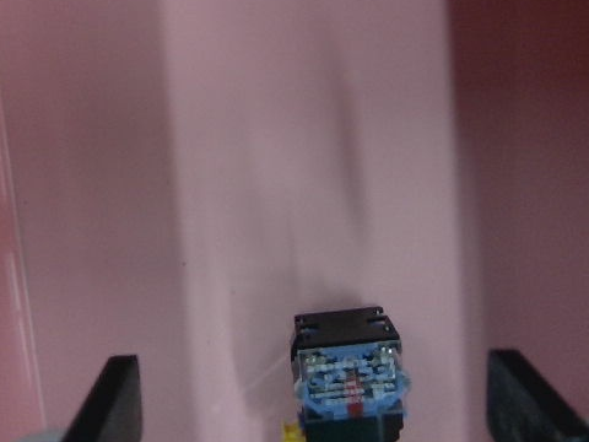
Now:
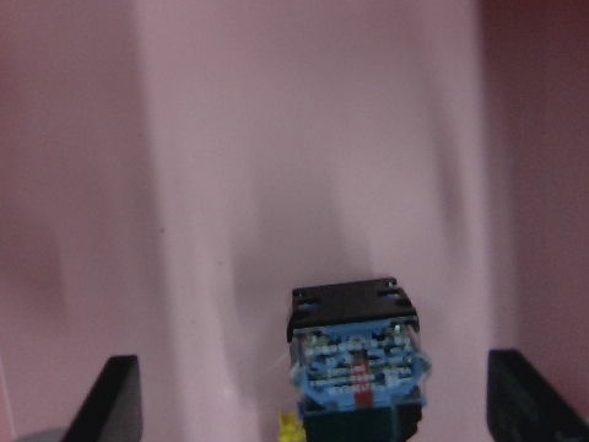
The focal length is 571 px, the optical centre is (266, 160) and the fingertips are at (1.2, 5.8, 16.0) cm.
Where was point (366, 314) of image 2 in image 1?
[357, 338]
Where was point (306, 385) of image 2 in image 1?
[307, 397]
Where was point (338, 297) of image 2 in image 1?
[333, 323]
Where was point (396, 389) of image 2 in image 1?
[382, 401]
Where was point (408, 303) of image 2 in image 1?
[392, 329]
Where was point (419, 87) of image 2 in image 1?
[401, 143]
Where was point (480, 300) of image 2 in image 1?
[453, 327]
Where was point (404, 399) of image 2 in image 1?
[388, 410]
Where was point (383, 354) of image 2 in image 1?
[371, 371]
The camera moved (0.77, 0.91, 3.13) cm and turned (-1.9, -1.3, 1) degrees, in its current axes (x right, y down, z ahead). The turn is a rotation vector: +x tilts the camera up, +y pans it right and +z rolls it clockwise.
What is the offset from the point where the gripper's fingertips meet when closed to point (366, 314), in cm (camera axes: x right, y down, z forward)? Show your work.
In image 1: (357, 338)
Lens distortion: small
Without the rotation = (357, 338) rotated by (1.9, 1.3, -1) degrees = (372, 316)
Parallax in x = 372 - 366 = 6 px, too small to triangulate
Depth by eye ≈ 14.9 cm
Right of the camera = (x - centre x) · depth / focal length = (366 - 266) · 14.9 / 571 = 2.6 cm
Down from the camera = (y - centre y) · depth / focal length = (314 - 160) · 14.9 / 571 = 4.0 cm
From the fingertips = (right, down, depth) - fingertips = (2.6, 4.0, 14.9) - (1.2, 5.8, 16.0) = (1.4, -1.8, -1.1) cm
Between the fingers? no
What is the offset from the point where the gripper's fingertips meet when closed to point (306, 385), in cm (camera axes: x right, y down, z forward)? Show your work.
In image 1: (307, 397)
Lens distortion: small
Without the rotation = (307, 397) rotated by (1.9, 1.3, -1) degrees = (323, 375)
Parallax in x = 323 - 306 = 17 px
Pixels from centre = 323 - 266 = 57 px
Depth = (focal length · move right - pixels from centre · move ahead) / parallax = (571 · 0.77 - 57 · 3.13) / 17 = (439.67 - 178.41) / 17 = 261.26 / 17 = 15.4 cm
Right of the camera = (x - centre x) · depth / focal length = (306 - 266) · 15.4 / 571 = 1.1 cm
Down from the camera = (y - centre y) · depth / focal length = (385 - 160) · 15.4 / 571 = 6.1 cm
From the fingertips = (right, down, depth) - fingertips = (1.1, 6.1, 15.4) - (1.2, 5.8, 16.0) = (-0.1, 0.3, -0.6) cm
Between the fingers? yes
